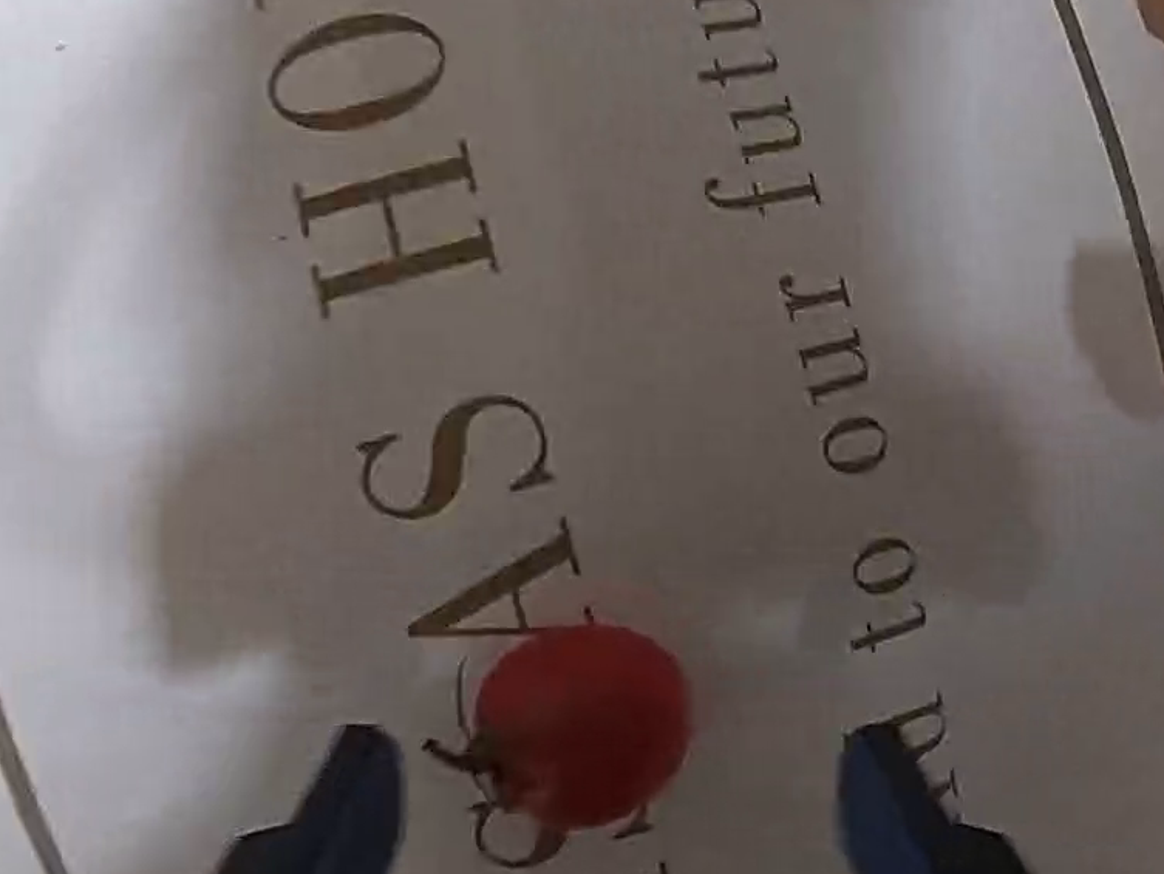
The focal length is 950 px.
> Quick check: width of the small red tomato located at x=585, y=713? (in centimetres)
3.0 cm
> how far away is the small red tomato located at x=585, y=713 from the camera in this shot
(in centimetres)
12.7 cm
